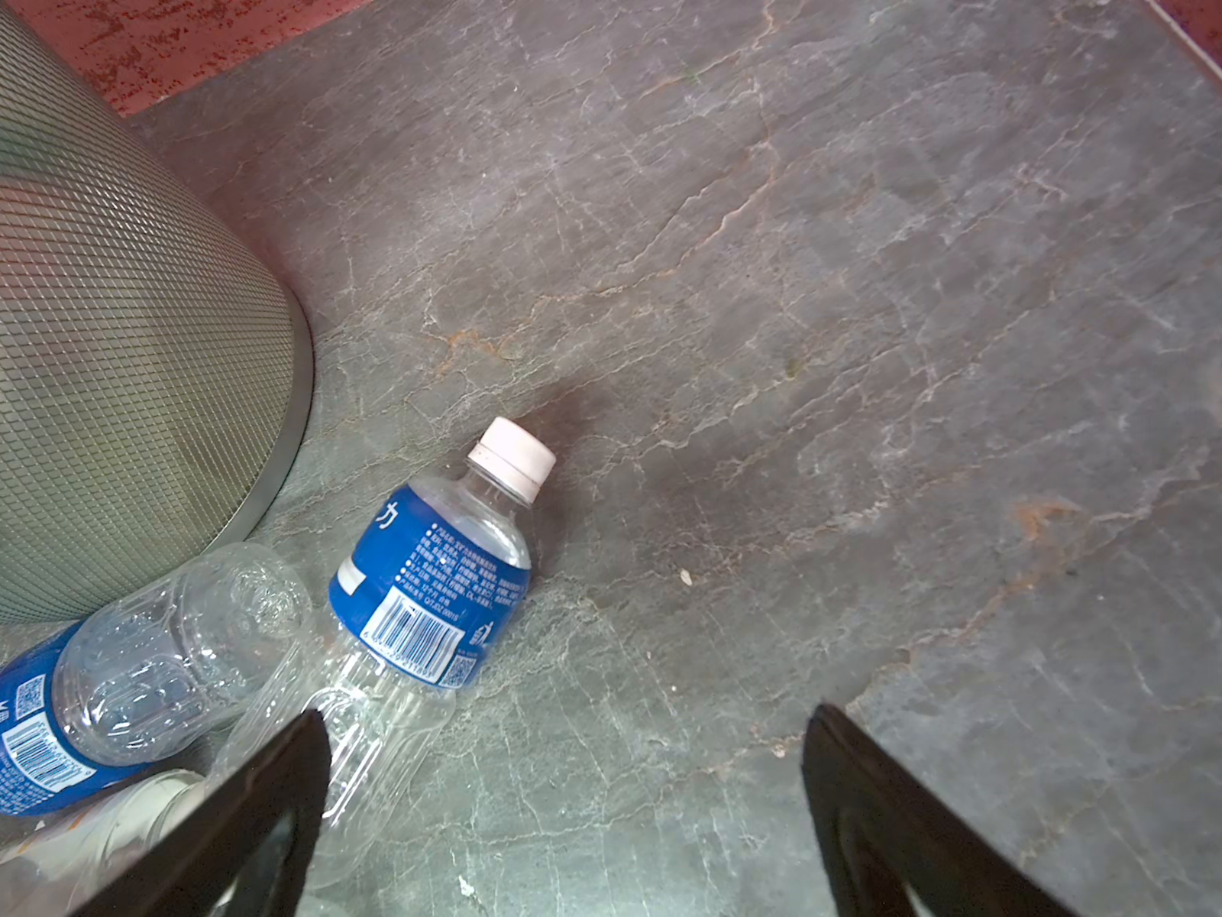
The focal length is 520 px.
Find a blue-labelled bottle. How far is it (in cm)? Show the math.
Location: (428, 587)
Endpoints: (329, 601), (460, 687)
Size in pixels = sqrt((460 - 329)^2 + (687 - 601)^2) = 157 px
Actual size ≈ 5.3 cm
Distance from the camera = focal length * actual size / size in pixels = 520 * 5.3 / 157 = 17.6 cm
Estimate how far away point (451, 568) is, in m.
0.174
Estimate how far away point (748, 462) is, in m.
0.220
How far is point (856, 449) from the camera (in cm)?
21.1
